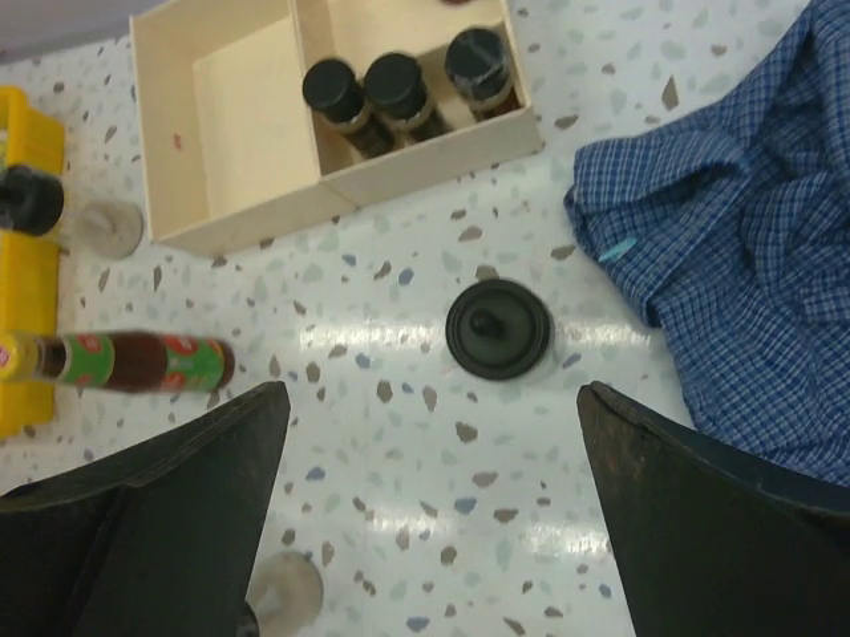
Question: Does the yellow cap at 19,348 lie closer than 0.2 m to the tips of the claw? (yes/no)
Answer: No

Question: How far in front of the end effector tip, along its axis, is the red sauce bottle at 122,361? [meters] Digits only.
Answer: 0.142

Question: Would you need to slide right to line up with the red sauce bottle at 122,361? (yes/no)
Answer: No

